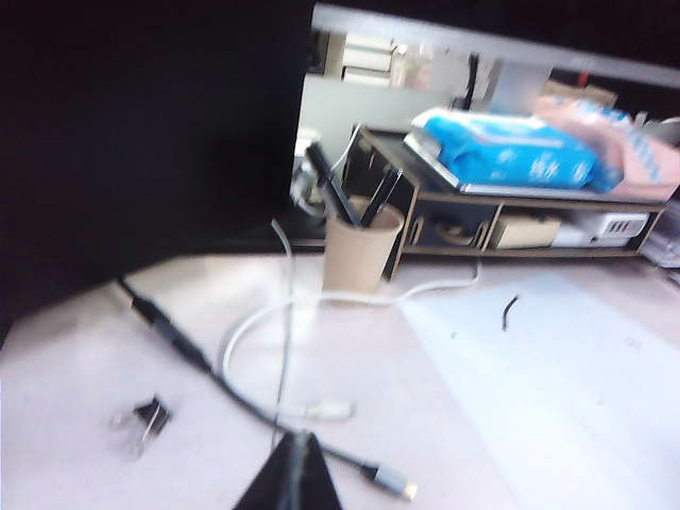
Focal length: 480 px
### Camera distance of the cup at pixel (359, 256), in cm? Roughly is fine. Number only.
45

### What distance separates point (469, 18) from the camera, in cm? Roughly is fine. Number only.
47

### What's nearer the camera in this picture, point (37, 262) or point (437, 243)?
point (37, 262)

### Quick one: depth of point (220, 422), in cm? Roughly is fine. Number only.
34

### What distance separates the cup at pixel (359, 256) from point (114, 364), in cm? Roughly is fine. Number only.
22

